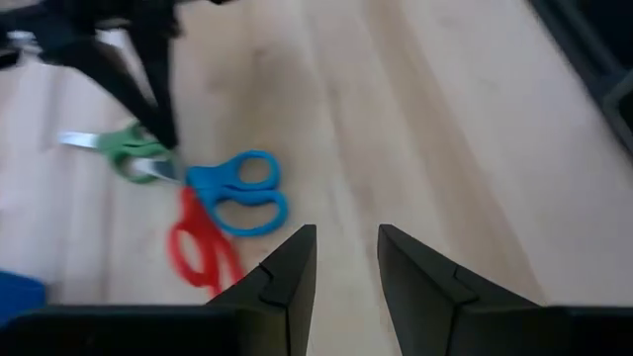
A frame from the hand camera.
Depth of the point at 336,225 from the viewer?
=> 19 centimetres
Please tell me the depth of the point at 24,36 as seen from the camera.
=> 16 centimetres
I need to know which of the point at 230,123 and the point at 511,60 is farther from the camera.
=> the point at 230,123
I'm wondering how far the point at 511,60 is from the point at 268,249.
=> 19 centimetres
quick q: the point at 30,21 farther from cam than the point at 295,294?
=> yes
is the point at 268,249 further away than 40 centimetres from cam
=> no
